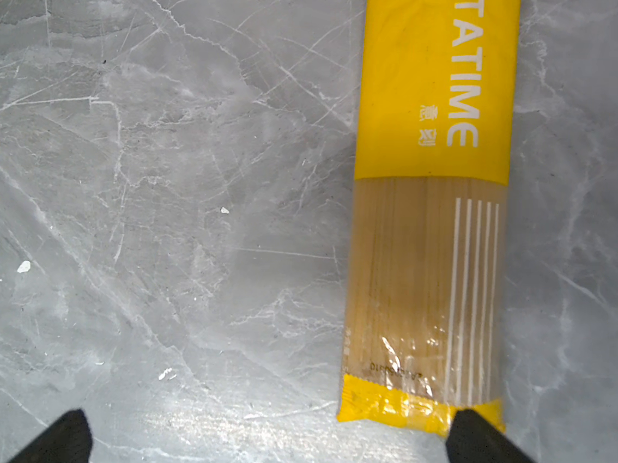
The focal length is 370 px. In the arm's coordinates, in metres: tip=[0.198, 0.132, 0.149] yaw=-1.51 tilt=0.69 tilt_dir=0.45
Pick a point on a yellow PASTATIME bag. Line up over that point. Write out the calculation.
Yellow PASTATIME bag: at (437, 86)
Where the gripper would land: (332, 341)
Error right in the picture ~ 0.065 m
Error up in the picture ~ 0.133 m
Picture right, in the arm's axes = (cos(yaw), sin(yaw)) = (cos(-1.51), sin(-1.51)) = (0.061, -0.998)
Picture up, in the arm's axes = (-sin(yaw), cos(yaw)) = (0.998, 0.061)
Move = error right * picture right + error up * picture up = 0.065 * (0.061, -0.998) + 0.133 * (0.998, 0.061) = (0.137, -0.057) m
Target = tip + move = (0.198, 0.132) + (0.137, -0.057) = (0.335, 0.075) m
Distance to move = sqrt(0.137**2 + (-0.057)**2) = 0.148 m
Lined up to begin with (within 0.02 m)? 0.148 >= 0.02, so no
